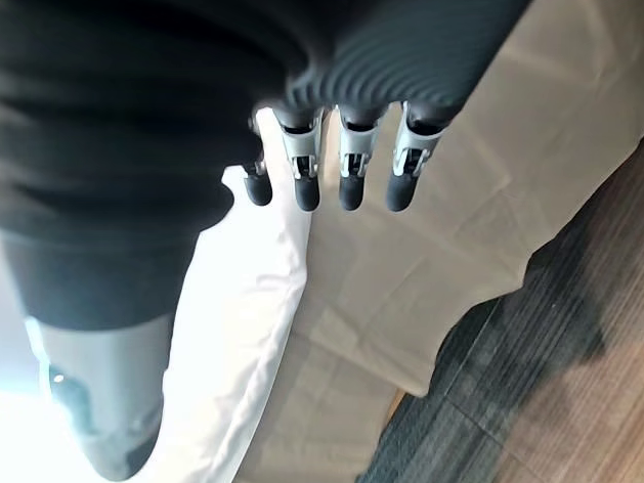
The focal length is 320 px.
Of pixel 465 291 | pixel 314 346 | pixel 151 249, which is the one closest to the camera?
pixel 151 249

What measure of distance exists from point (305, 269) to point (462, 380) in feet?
1.760

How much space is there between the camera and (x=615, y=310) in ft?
1.867

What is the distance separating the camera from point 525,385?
62.1 cm

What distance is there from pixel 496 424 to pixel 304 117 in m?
0.733

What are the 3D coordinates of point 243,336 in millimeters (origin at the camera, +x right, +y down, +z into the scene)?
(-95, 114, 380)

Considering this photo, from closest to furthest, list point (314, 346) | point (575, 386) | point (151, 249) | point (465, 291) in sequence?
1. point (151, 249)
2. point (314, 346)
3. point (465, 291)
4. point (575, 386)

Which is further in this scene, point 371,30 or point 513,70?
point 513,70

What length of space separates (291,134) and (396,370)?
39.7cm

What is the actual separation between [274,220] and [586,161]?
46.0cm

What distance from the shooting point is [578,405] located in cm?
54.9

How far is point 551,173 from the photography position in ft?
1.573

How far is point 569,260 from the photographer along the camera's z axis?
65.8 cm

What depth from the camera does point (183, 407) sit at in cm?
38.3

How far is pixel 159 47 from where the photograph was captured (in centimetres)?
4.8

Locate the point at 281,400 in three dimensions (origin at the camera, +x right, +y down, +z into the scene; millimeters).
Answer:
(-54, 212, 419)

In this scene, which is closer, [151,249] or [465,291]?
[151,249]

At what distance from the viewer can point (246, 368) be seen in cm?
37.6

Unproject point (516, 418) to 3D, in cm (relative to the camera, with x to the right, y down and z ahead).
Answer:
(36.2, 33.0, 60.8)

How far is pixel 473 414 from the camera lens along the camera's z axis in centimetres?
66.6

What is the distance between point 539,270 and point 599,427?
29.3 centimetres

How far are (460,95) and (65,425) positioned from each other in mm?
122

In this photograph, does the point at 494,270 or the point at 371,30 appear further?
the point at 494,270
